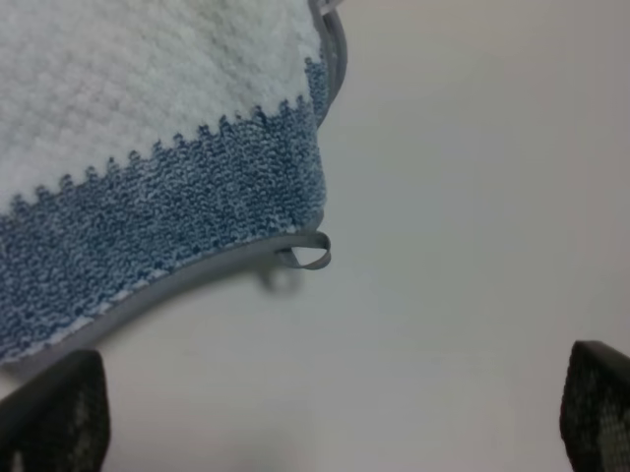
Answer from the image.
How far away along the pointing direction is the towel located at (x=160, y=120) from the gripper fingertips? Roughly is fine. 11 centimeters
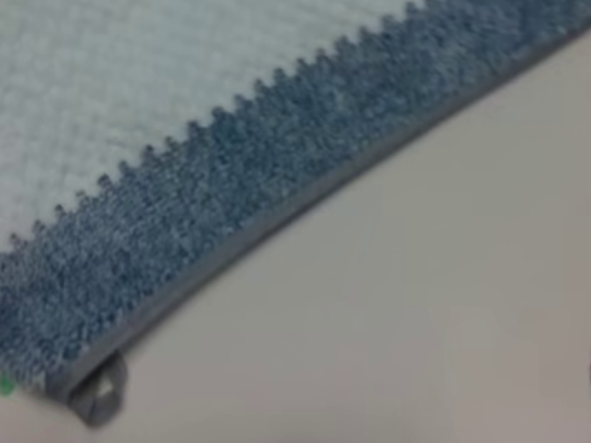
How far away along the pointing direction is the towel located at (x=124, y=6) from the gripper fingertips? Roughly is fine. 17 centimeters
